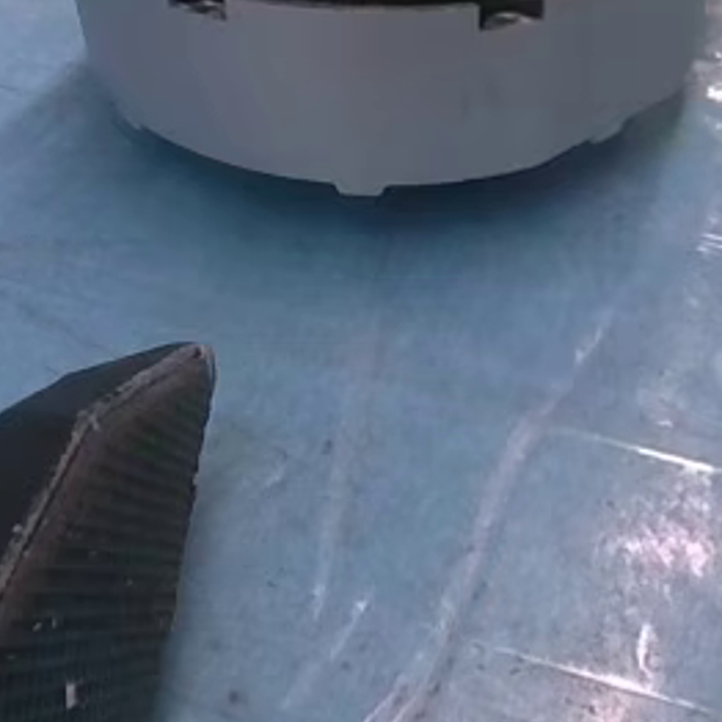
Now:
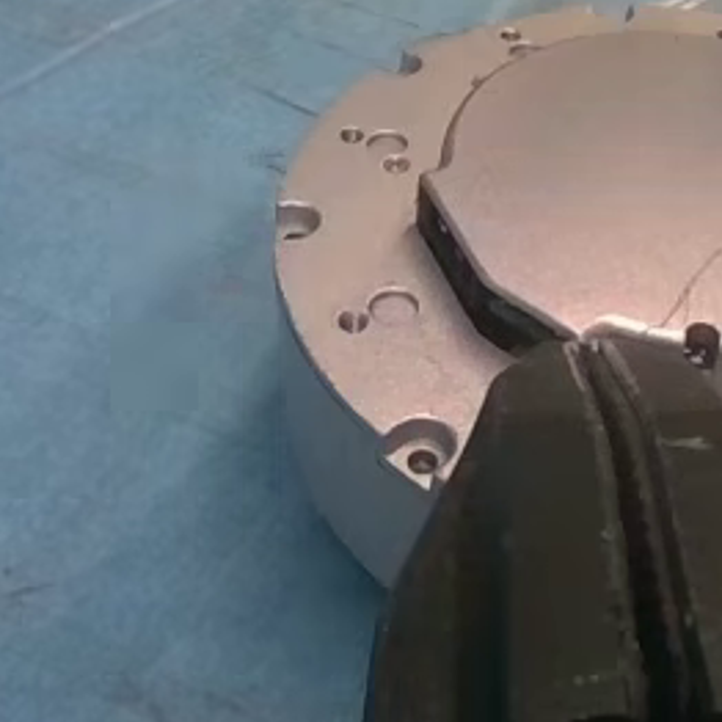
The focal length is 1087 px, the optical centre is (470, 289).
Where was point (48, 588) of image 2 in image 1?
out of view
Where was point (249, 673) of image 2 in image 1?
[27, 228]
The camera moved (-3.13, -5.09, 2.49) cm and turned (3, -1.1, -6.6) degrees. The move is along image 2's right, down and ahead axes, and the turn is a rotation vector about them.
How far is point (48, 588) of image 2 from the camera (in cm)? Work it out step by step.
In image 1: out of view, so can't triangulate
Depth ≈ 12.7 cm
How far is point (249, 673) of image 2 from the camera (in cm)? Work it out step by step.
In image 1: (27, 228)
Lens distortion: small
Corrected for the turn = (27, 228) rotated by (-3, 1.1, 6.6) degrees = (59, 236)
Shift in y = 236 − 673 = -437 px
Pixels from centre = 236 − 289 = -53 px
Depth = (focal length × move down − pixels from centre × move ahead) / shift = (1087 × (-5.09) − (-53) × 2.49) / (-437) = (-5532.83 − (-131.97)) / (-437) = -5400.86 / (-437) = 12.4 cm
